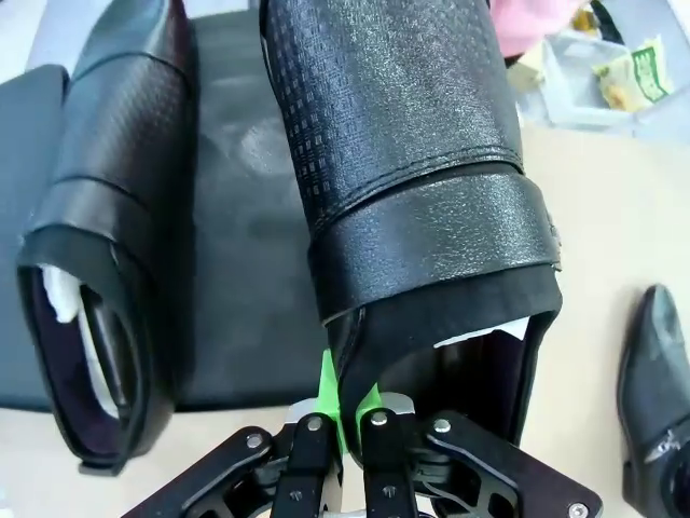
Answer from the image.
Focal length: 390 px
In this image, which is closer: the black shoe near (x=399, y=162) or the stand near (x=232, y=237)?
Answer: Closer: the black shoe
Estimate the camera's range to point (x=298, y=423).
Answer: The camera is 0.103 meters from point (x=298, y=423).
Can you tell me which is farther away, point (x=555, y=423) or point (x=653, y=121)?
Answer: Point (x=653, y=121) sits farther back.
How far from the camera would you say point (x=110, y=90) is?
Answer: That's 0.153 meters.
